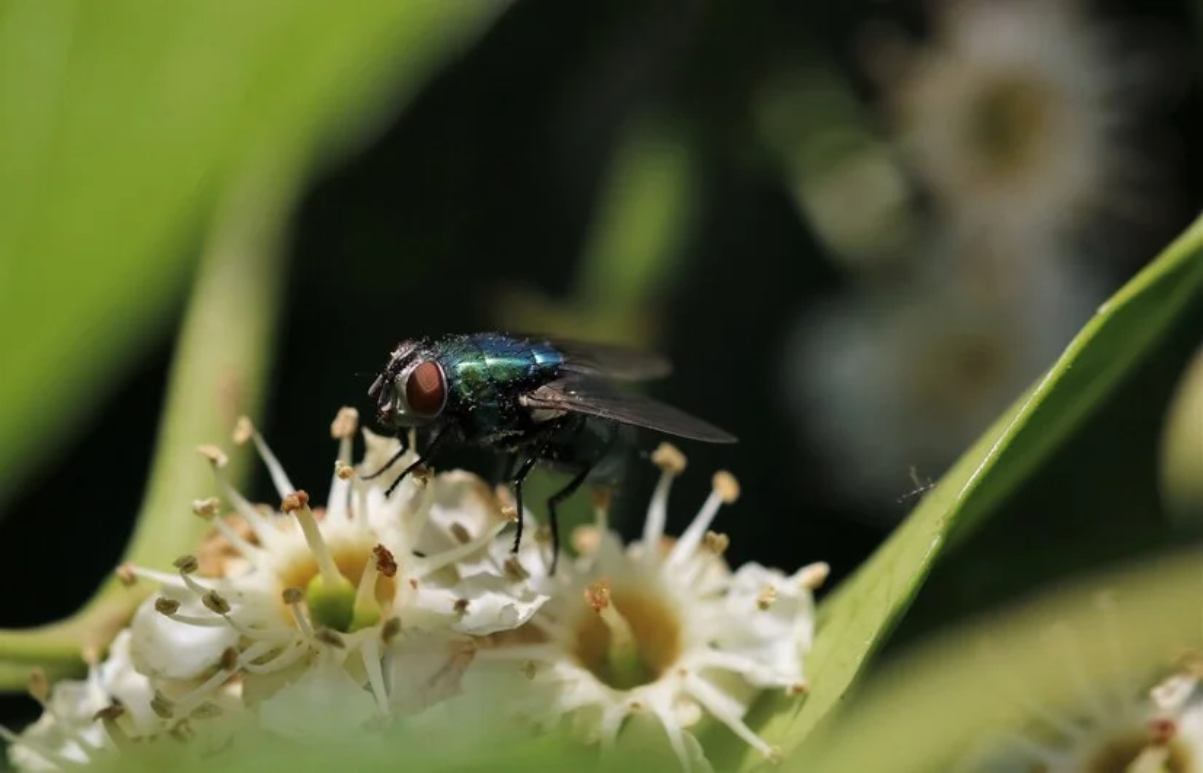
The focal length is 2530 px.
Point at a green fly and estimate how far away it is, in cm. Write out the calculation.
Location: (527, 406)
Edge pixels: (370, 389), (734, 438)
Apparent size = √((734 - 370)² + (438 - 389)²) = 367 px
Real size ≈ 1.0 cm
Distance = focal length × real size / apparent size = 2530 × 1.0 / 367 = 6.9 cm
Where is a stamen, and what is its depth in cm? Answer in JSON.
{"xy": [660, 498], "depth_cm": 6.7}
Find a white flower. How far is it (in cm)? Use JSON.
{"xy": [331, 587], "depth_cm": 6.2}
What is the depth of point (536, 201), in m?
0.10
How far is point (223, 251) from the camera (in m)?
0.08
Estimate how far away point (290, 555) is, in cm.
6.3
